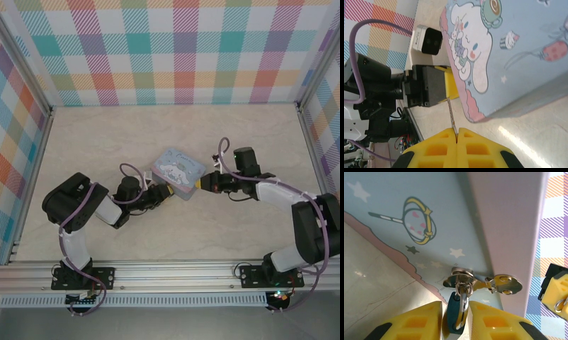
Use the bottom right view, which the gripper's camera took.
To point the jaws dead-on at the tin hasp near <461, 277>, how much should they move horizontally and vertically in the gripper frame? Measure in centimetres. -> 0.3 cm to the right, 3.3 cm up
